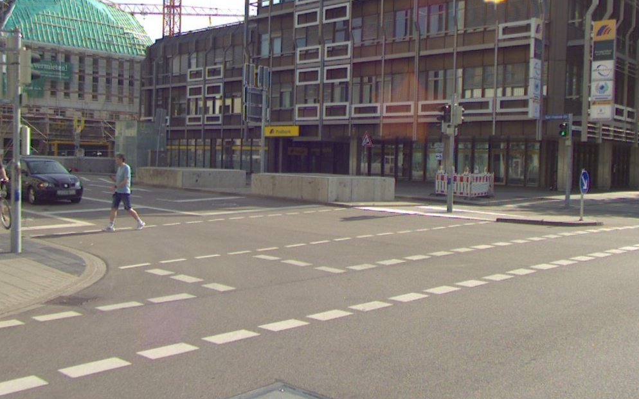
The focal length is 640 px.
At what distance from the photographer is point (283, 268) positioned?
369 inches

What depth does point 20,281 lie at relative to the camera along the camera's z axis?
26.4 ft

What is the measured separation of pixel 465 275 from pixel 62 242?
291 inches

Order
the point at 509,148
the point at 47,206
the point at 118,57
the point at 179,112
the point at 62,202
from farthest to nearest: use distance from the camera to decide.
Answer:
the point at 118,57
the point at 179,112
the point at 509,148
the point at 62,202
the point at 47,206

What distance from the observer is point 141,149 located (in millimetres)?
48786

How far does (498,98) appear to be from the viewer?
37260 mm

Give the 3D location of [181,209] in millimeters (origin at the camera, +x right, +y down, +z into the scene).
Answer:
(-4053, 295, 18365)

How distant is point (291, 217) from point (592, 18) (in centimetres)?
2621

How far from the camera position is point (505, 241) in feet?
43.0

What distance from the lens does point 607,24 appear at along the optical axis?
35.4m

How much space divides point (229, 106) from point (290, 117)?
15.3 meters

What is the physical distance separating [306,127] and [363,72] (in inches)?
238

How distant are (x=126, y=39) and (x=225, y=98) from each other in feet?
65.3

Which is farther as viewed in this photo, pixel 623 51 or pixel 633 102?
pixel 633 102

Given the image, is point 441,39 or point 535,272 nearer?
point 535,272

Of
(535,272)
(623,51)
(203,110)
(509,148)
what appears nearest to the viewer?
(535,272)

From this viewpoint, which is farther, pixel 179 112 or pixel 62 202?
pixel 179 112

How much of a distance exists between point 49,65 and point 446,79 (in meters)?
44.1

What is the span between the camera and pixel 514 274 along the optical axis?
9384 millimetres

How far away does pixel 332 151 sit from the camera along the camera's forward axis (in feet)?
178

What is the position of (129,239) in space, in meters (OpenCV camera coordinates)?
(-3.79, 0.77, 12.42)

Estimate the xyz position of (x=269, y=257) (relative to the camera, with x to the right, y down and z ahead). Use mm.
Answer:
(-825, 905, 10363)

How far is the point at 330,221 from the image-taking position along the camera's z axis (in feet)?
52.4
